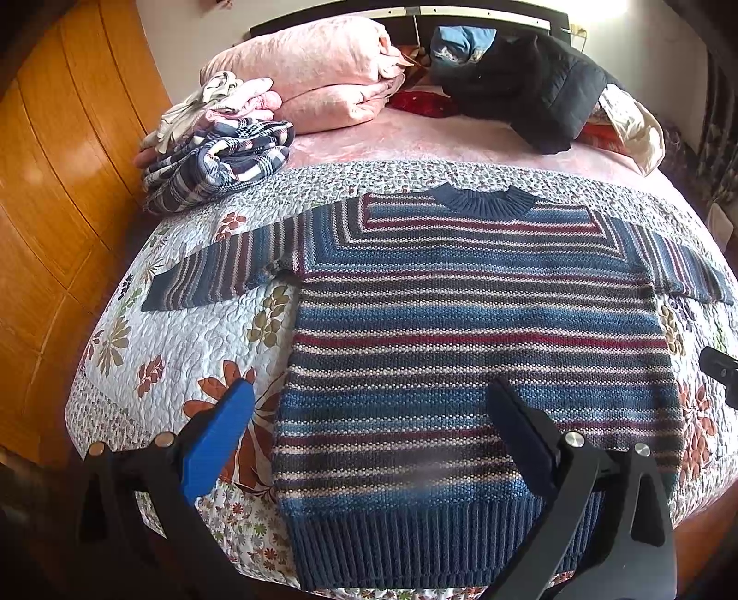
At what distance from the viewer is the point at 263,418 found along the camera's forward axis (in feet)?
0.927

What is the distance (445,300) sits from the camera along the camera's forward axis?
32.4 centimetres

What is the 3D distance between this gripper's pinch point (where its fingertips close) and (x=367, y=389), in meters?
0.156

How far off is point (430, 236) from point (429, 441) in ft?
0.900

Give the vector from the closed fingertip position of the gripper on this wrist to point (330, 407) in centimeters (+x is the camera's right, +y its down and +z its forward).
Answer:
(-4.1, 7.0, 14.1)

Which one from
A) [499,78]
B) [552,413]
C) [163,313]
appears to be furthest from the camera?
[499,78]

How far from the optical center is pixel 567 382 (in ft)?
0.792

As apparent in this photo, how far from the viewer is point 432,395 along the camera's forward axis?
26.4 centimetres

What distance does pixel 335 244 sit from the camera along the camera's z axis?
396 mm

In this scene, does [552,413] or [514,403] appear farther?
[552,413]

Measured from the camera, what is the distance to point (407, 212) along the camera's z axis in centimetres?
42.8

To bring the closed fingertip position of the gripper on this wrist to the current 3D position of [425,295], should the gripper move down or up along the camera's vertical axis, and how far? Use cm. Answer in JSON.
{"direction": "up", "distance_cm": 4.4}

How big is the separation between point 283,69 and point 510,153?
0.641m

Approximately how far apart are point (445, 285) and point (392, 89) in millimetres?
884

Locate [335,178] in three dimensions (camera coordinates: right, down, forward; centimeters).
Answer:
(-7.3, -25.5, 53.7)

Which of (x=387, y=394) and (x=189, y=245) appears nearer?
(x=387, y=394)

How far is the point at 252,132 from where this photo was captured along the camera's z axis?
0.549m

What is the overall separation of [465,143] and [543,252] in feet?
1.336

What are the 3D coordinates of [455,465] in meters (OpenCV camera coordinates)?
(0.077, 0.148, 0.220)

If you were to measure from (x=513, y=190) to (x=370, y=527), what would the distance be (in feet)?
1.725

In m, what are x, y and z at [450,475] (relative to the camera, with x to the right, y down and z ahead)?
(0.072, 0.156, 0.215)

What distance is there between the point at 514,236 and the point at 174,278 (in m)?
0.603

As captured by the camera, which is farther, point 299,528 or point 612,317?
point 612,317

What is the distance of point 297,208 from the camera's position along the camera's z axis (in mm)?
499

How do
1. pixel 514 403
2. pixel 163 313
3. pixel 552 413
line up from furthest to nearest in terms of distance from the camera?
pixel 163 313, pixel 552 413, pixel 514 403

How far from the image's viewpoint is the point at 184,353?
13.52 inches

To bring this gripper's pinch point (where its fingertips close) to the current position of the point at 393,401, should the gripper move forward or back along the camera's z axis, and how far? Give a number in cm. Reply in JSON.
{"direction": "forward", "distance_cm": 13.6}
